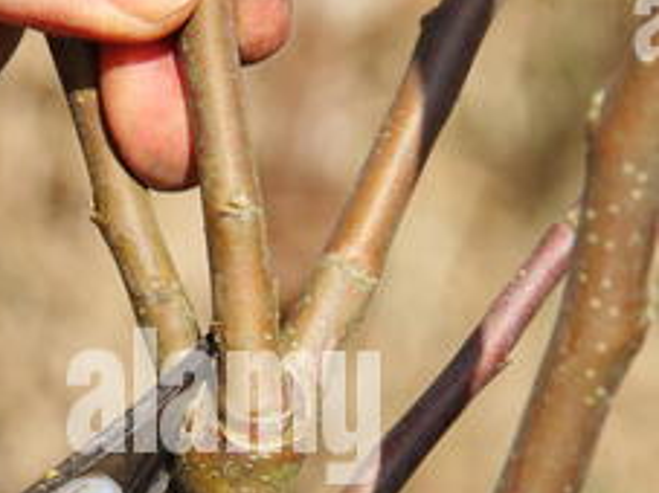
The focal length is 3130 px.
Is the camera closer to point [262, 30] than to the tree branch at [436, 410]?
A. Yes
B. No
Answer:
B. No
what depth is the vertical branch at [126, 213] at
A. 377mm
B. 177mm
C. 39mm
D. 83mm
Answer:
A. 377mm
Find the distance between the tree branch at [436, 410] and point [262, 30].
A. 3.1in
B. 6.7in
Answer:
A. 3.1in
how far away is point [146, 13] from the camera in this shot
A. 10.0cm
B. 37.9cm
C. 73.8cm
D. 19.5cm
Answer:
B. 37.9cm
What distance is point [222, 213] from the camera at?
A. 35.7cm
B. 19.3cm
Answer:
A. 35.7cm
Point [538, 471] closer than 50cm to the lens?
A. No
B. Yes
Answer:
B. Yes
